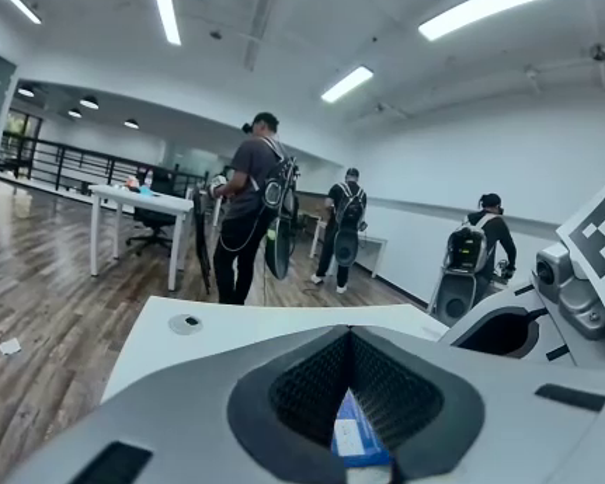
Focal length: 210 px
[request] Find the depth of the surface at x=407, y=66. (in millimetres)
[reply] 2127 mm, roughly.
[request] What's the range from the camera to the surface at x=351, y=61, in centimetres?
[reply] 249.5 cm.
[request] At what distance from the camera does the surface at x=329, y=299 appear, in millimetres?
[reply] Looks like 2444 mm.
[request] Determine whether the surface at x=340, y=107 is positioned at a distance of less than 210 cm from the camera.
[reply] Nope.
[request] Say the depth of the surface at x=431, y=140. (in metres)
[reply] That's 2.634 m.
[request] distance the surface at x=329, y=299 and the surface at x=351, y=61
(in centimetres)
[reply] Best guess: 342.7 cm.
